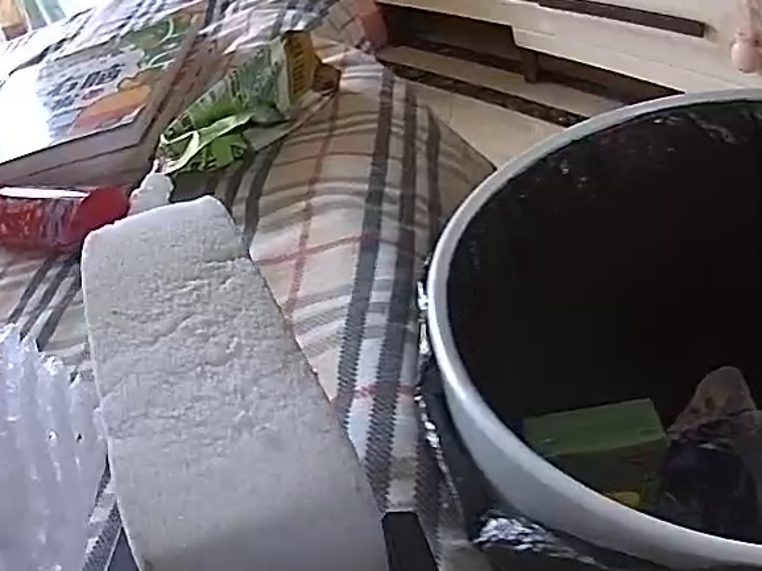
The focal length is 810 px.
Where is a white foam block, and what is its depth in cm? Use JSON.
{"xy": [249, 513], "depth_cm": 9.1}
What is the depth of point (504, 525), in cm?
16.2
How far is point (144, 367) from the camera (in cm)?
11.7
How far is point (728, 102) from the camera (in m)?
0.250
